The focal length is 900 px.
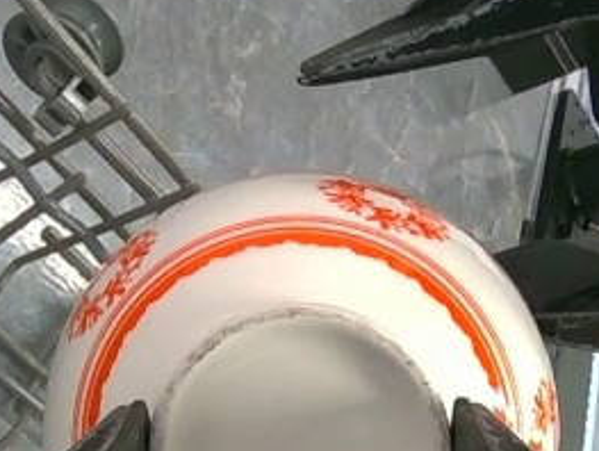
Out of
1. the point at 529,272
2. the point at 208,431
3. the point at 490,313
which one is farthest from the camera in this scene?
the point at 529,272

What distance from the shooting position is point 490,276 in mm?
167

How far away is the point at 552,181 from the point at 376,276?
0.572 m

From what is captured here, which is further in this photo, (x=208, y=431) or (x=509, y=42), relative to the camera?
(x=509, y=42)

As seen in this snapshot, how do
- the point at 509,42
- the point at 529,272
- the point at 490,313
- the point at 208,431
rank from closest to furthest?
the point at 208,431, the point at 490,313, the point at 509,42, the point at 529,272

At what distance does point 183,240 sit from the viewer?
16.3 cm

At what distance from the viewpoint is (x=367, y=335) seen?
14.1 centimetres

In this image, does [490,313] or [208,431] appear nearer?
[208,431]

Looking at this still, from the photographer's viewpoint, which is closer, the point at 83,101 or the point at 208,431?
the point at 208,431

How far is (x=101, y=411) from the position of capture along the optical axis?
15.4 cm

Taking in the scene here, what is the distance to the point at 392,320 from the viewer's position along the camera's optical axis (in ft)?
0.487

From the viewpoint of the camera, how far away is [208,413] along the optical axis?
0.464 feet

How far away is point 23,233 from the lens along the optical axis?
31.8cm

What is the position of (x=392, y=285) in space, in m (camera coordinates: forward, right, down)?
(0.153, 0.016, 0.011)

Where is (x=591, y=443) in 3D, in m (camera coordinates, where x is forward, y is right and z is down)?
(0.631, 0.211, 0.158)

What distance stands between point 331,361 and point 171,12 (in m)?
0.304

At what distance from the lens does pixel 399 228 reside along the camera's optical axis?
162mm

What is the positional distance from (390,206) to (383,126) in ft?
1.218

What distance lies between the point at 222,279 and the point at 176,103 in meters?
0.256

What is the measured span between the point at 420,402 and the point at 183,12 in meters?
0.315

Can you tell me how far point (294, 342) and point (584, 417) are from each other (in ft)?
1.800

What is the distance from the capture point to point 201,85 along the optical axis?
16.40 inches

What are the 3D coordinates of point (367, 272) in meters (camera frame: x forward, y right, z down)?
(0.153, 0.012, 0.008)
